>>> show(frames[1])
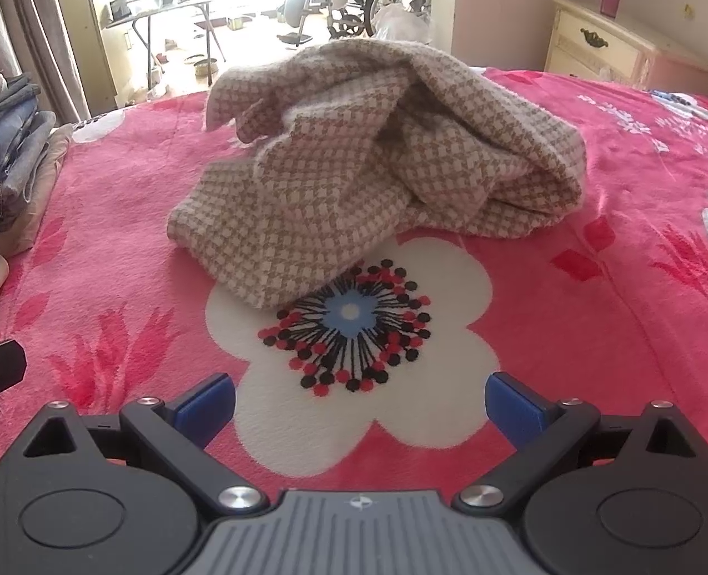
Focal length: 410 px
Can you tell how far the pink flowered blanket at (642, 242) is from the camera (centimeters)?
35.4 cm from the camera.
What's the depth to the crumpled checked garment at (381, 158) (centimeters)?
About 34.1 cm from the camera.
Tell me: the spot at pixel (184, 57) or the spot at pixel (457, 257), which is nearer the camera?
Should be the spot at pixel (457, 257).
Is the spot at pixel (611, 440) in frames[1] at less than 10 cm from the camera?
Yes.
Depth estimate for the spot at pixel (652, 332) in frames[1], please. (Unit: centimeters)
Looks like 28.3 cm.
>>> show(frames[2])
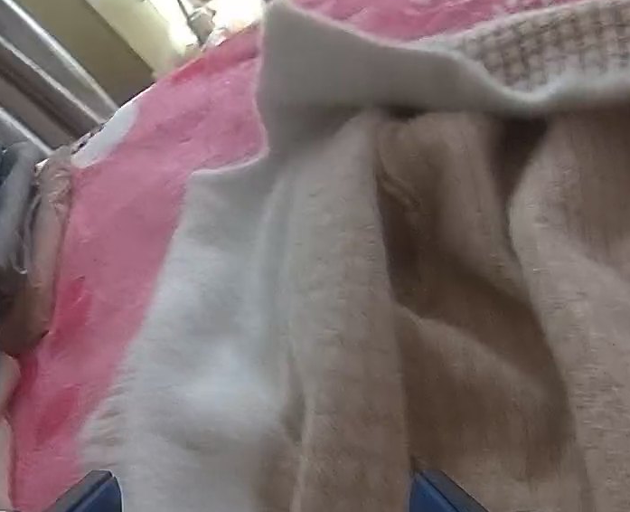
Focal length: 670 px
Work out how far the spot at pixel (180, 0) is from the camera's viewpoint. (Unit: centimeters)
209.1 cm.
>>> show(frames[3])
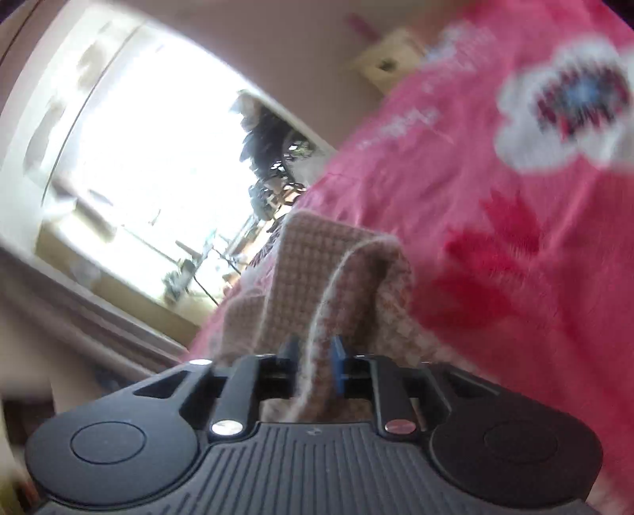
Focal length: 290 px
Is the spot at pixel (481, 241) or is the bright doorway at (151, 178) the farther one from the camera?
The bright doorway at (151, 178) is the more distant one.
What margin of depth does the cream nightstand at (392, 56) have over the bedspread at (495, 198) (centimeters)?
The gap is 59.8 cm.
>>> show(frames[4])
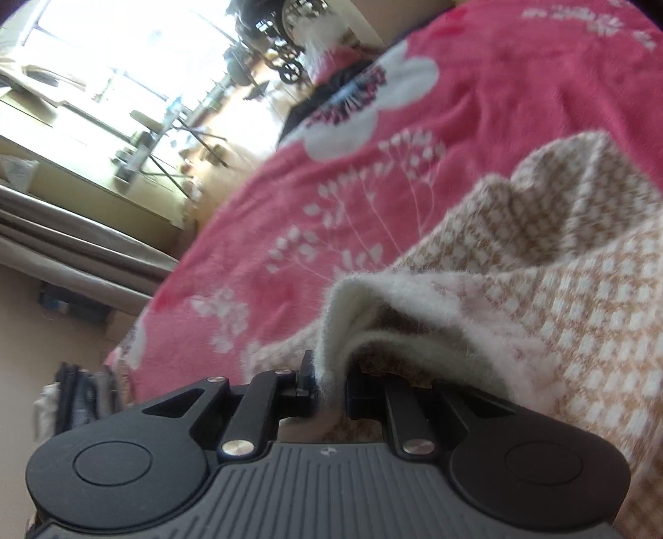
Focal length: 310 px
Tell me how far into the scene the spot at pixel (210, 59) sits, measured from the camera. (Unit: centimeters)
201.7 cm.
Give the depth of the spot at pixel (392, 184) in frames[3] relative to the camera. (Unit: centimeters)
The spot at pixel (392, 184) in frames[3] sits about 32.1 cm away.
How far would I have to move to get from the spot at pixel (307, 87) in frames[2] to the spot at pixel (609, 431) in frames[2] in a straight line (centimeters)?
I get 19.3 cm.
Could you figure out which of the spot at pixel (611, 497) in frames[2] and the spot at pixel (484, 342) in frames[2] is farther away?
The spot at pixel (484, 342) in frames[2] sits farther back.
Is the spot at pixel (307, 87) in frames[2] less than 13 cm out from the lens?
No.
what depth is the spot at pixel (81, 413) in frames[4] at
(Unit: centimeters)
Its depth is about 33.7 cm.
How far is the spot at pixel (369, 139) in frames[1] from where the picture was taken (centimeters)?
Approximately 31.4 cm.
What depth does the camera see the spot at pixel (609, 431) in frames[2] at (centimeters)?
I'd say 18.2 cm.
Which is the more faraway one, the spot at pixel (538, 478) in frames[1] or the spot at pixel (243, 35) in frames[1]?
The spot at pixel (243, 35) in frames[1], it's more distant.
